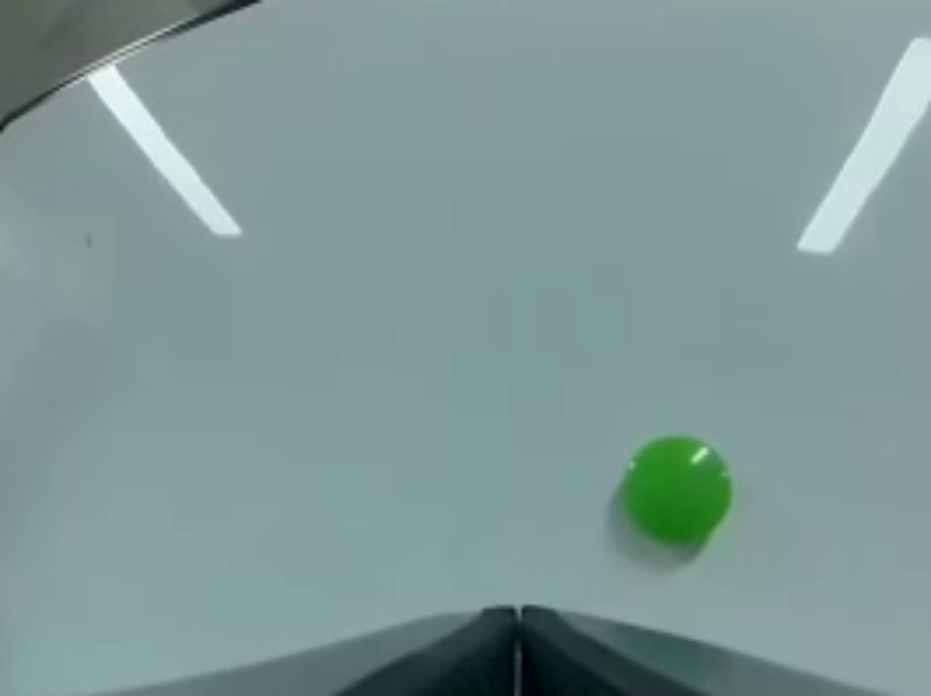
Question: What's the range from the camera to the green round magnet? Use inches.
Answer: Around 5.7 inches

